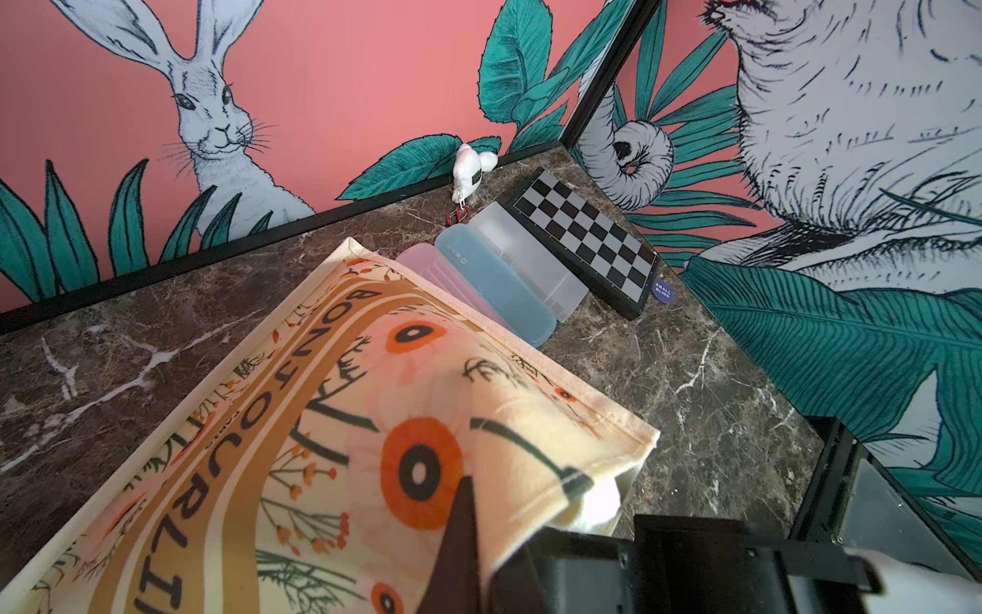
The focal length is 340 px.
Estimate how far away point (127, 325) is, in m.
0.366
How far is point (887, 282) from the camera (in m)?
0.509
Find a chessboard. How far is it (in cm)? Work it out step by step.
Position in the image: (598, 250)
Edges: (522, 190), (649, 292)
Size in the image = sqrt((649 - 522)^2 + (292 - 190)^2) = 163 px
Real size: about 27.7 cm
Distance from the camera = focal length * real size / size in the image = 340 * 27.7 / 163 = 57.8 cm
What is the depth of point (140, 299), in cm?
38.0
